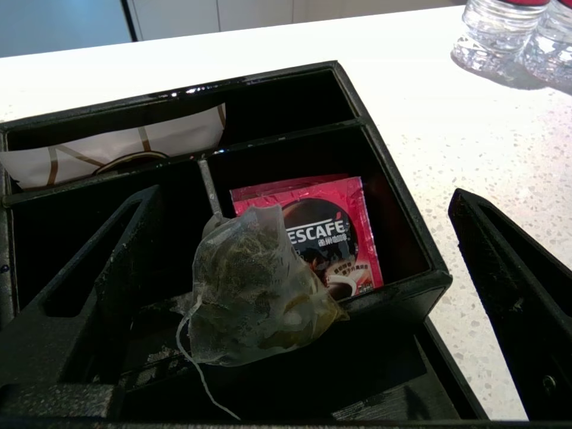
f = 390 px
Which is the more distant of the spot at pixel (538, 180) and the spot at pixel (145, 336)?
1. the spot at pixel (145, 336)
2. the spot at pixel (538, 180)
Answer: 2
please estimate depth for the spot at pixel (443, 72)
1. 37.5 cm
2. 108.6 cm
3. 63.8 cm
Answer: 1
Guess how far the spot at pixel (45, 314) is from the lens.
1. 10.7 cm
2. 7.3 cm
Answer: 2
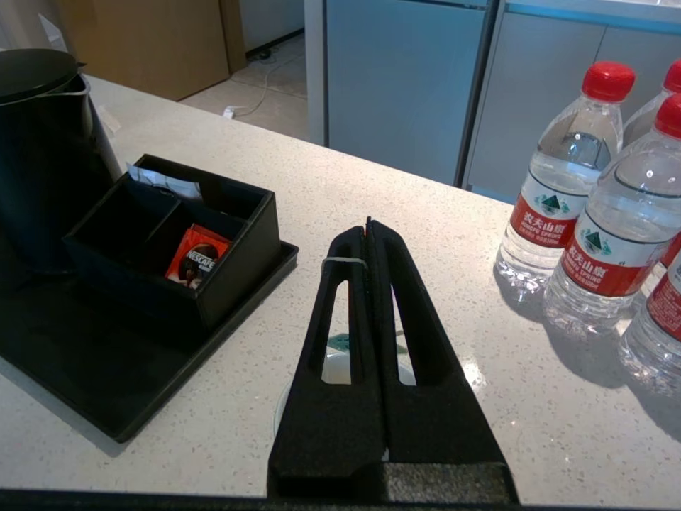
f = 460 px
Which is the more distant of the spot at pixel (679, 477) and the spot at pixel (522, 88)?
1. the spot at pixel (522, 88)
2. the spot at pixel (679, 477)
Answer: 1
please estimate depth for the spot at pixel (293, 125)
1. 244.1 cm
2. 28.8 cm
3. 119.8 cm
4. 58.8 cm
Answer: 1
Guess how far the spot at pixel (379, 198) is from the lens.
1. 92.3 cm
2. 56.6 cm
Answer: 2
